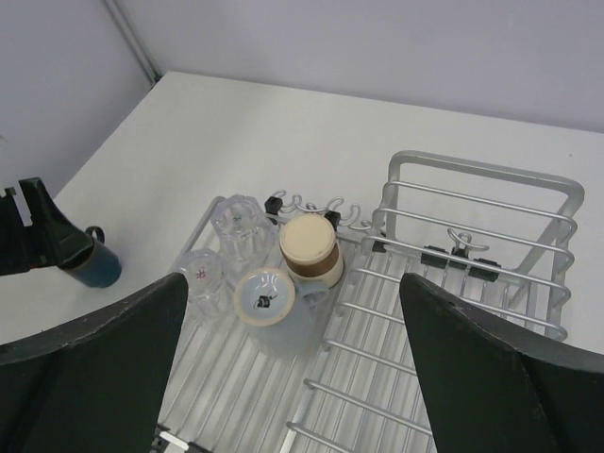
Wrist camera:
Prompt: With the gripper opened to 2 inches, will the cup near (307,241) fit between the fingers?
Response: nope

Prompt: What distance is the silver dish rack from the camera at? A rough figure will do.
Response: 19 inches

